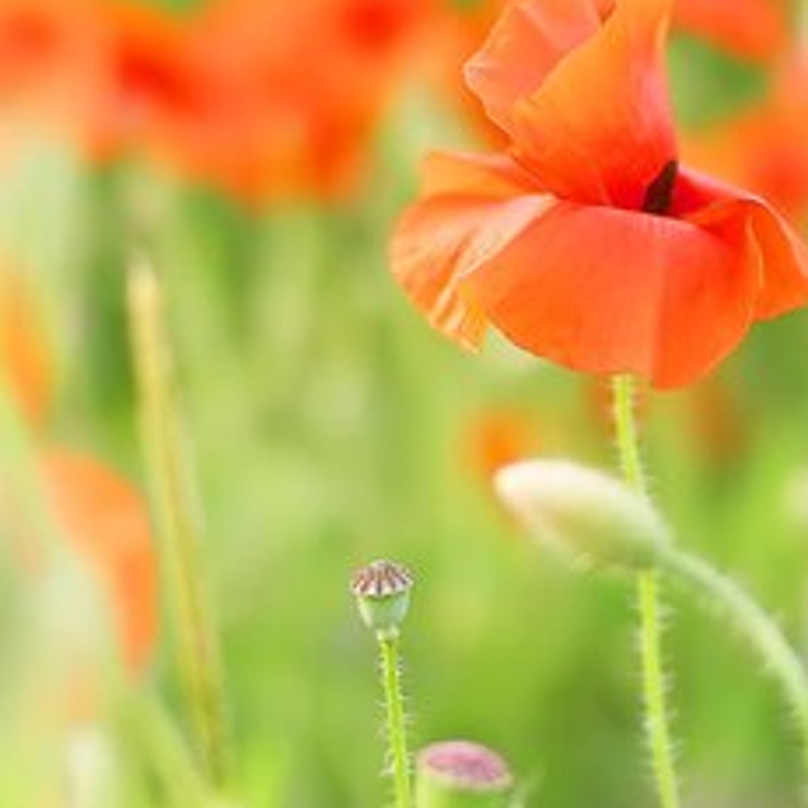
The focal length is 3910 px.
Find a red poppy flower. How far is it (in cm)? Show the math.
Pixel: (592, 204)
Opposite edges: (491, 36), (697, 376)
Apparent span = sqrt((697 - 491)**2 + (376 - 36)**2) = 398 px
Real span ~ 5.3 cm
Distance = focal length * real span / apparent span = 3910 * 5.3 / 398 = 52.1 cm
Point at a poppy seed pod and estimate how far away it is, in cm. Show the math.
Pixel: (582, 515)
Opposite edges: (498, 473), (666, 554)
Apparent span = sqrt((666 - 498)**2 + (554 - 473)**2) = 187 px
Real span ~ 2.5 cm
Distance = focal length * real span / apparent span = 3910 * 2.5 / 187 = 52.3 cm
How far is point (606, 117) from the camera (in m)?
0.523
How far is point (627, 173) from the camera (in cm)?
53.4
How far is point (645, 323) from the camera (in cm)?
51.1
